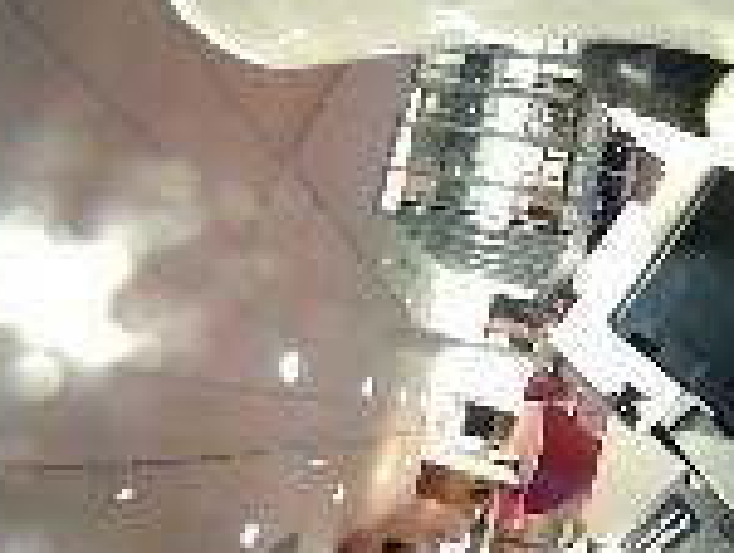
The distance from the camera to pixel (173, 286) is 93.5 in.
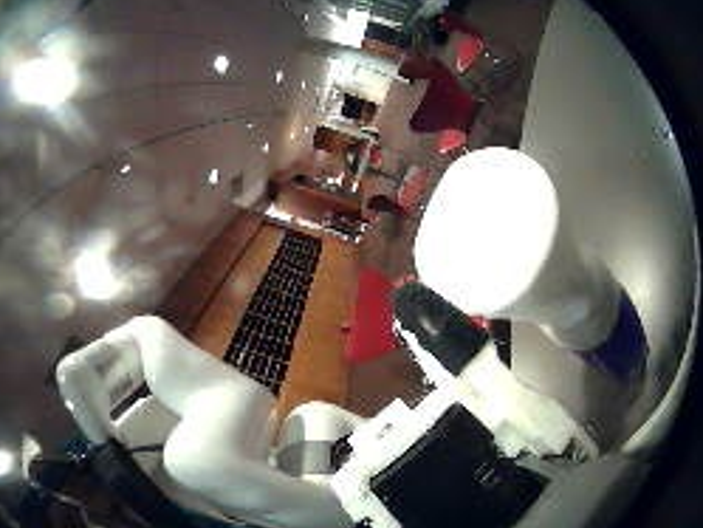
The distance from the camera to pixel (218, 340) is 111.1 in.
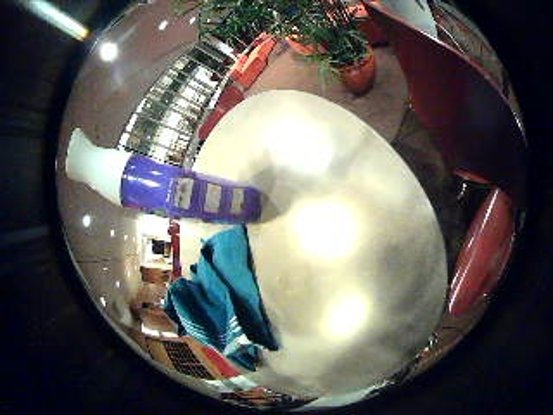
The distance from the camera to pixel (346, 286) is 2.8 in.
